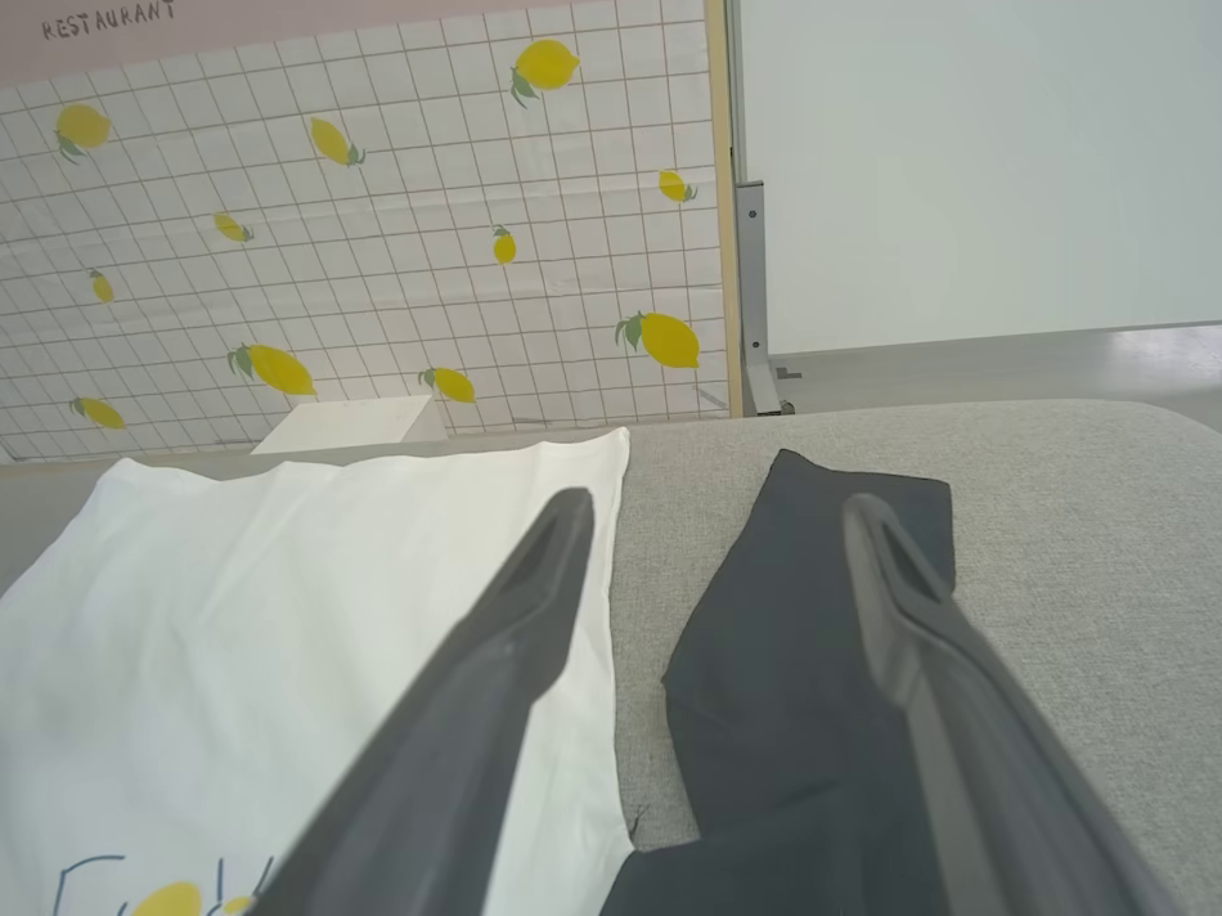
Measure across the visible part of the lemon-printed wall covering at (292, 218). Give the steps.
Physical size ≈ 46.9 cm
Opposite edges: (280, 42), (305, 401)
Apparent size = √((305 − 280)² + (401 − 42)²) = 360 px
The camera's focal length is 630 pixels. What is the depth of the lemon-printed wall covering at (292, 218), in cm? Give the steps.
Depth = focal length × physical size / apparent size = 630 × 46.9 / 360 = 82.1 cm
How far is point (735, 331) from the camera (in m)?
0.860
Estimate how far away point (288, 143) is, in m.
0.734
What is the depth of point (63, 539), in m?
0.358
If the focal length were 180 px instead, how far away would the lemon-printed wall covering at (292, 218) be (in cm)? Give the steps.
Depth = focal length × physical size / apparent size = 180 × 46.9 / 360 = 23.4 cm
